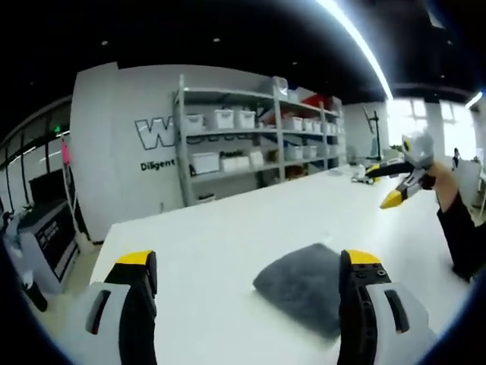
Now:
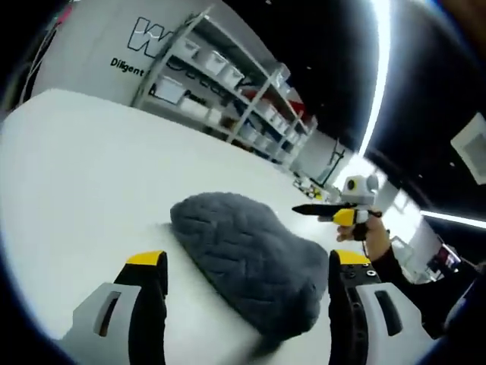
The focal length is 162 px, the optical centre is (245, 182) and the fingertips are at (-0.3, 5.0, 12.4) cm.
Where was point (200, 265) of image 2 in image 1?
[282, 308]
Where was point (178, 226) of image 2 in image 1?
[260, 292]
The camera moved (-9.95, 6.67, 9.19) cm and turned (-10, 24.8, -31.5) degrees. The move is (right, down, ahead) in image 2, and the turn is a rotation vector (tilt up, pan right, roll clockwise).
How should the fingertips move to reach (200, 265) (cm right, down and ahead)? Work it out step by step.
Same point in image 1: (282, 308)
Lens distortion: too large to triangulate
Depth by eye ~ 14.2 cm
Right of the camera ~ -4.6 cm
Down from the camera ~ 8.3 cm
Offset = (right, down, depth) - fingertips = (-4.6, 8.3, 14.2) - (-0.3, 5.0, 12.4) = (-4.3, 3.3, 1.8) cm
Between the fingers? no
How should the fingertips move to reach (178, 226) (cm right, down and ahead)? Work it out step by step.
Same point in image 1: (260, 292)
Lens distortion: too large to triangulate
Depth by eye ~ 15.7 cm
Right of the camera ~ -7.2 cm
Down from the camera ~ 4.7 cm
Offset = (right, down, depth) - fingertips = (-7.2, 4.7, 15.7) - (-0.3, 5.0, 12.4) = (-6.9, -0.3, 3.3) cm
Between the fingers? no
